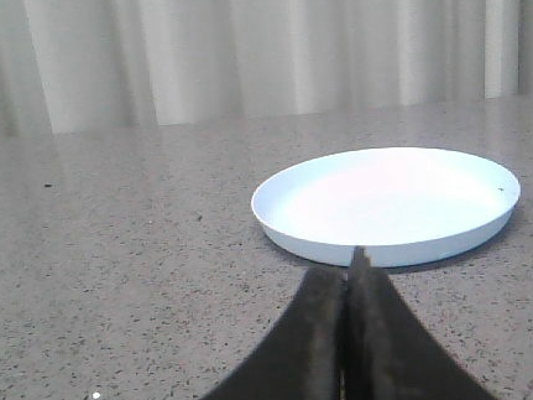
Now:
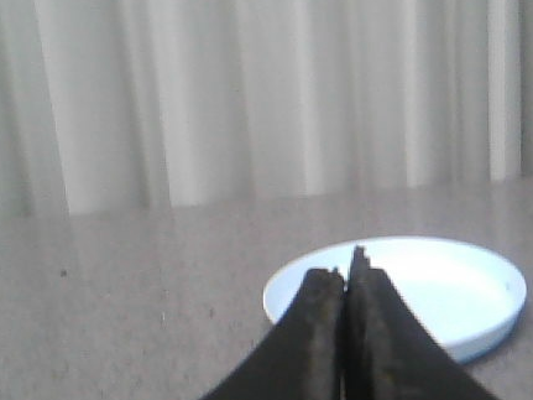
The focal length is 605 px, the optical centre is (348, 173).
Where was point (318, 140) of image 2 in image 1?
[308, 56]
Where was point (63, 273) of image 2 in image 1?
[47, 185]
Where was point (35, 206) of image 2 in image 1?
[18, 125]
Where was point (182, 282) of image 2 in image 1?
[169, 192]
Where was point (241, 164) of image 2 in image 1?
[229, 81]
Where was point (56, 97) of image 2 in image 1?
[33, 9]
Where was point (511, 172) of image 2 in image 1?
[507, 91]
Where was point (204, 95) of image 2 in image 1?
[188, 8]
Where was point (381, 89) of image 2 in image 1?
[373, 2]
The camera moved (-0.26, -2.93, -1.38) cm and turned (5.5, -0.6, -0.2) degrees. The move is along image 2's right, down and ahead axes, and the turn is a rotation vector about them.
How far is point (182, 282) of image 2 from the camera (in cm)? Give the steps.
Same point in image 1: (169, 192)
Lens distortion: small
With the camera's turn undone = (169, 192) rotated by (-5.5, 0.6, 0.2) degrees = (174, 250)
Disparity in y = 250 - 282 = -32 px
Pixels from centre = 250 - 173 = 77 px
Depth = (focal length * move down - pixels from centre * move ahead) / disparity = (605 * (-2.93) - 77 * (-1.38)) / (-32) = (-1772.65 - (-106.26)) / (-32) = -1666.39 / (-32) = 52.1 cm
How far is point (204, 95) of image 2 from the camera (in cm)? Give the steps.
Same point in image 1: (188, 8)
Lens distortion: small
With the camera's turn undone = (188, 8) rotated by (-5.5, 0.6, 0.2) degrees = (199, 69)
Disparity in y = 69 - 95 = -26 px
Pixels from centre = 69 - 173 = -104 px
Depth = (focal length * move down - pixels from centre * move ahead) / disparity = (605 * (-2.93) - (-104) * (-1.38)) / (-26) = (-1772.65 - 143.52) / (-26) = -1916.17 / (-26) = 73.7 cm
